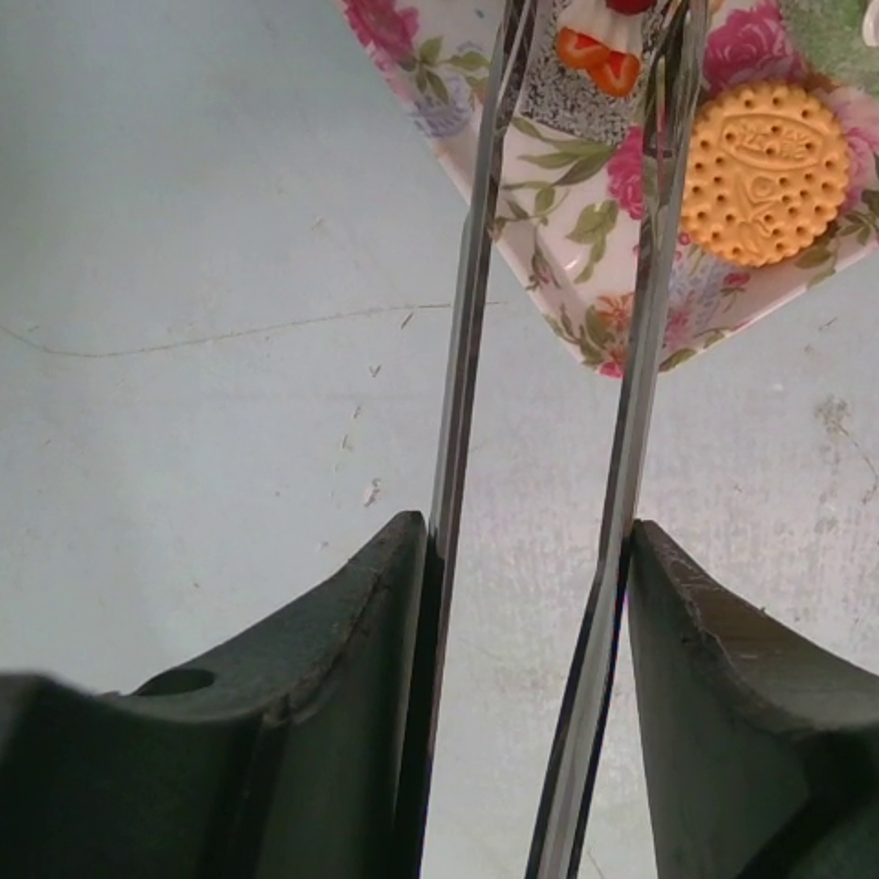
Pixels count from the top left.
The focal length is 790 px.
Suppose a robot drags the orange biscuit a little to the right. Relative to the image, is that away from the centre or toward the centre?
Away from the centre.

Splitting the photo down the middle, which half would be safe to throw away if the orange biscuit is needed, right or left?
Left.

